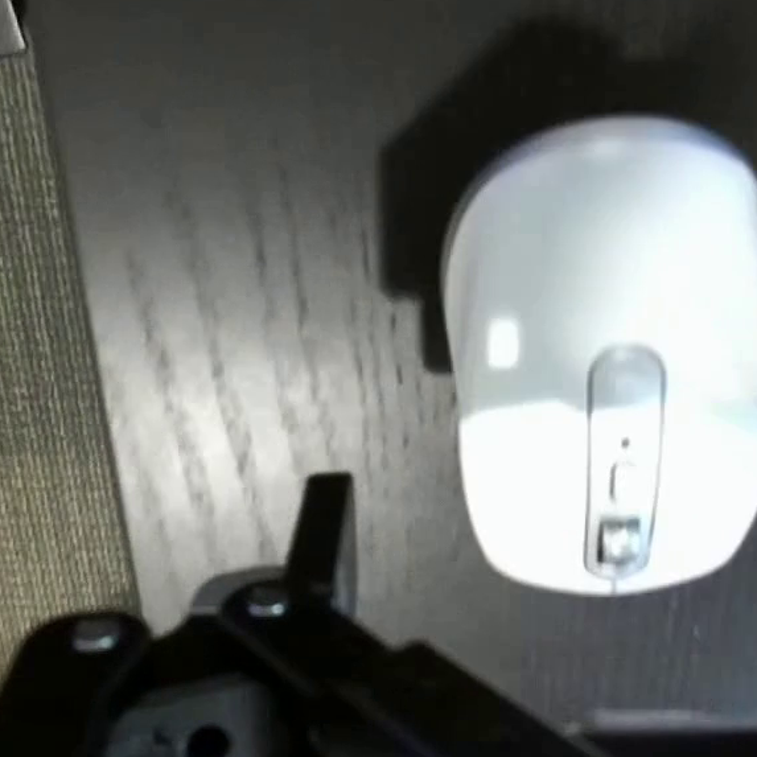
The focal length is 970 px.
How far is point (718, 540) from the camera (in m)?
0.186
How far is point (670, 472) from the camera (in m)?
0.176
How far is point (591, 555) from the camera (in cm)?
18.8
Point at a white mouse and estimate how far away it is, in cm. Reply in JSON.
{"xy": [609, 259], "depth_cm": 16.1}
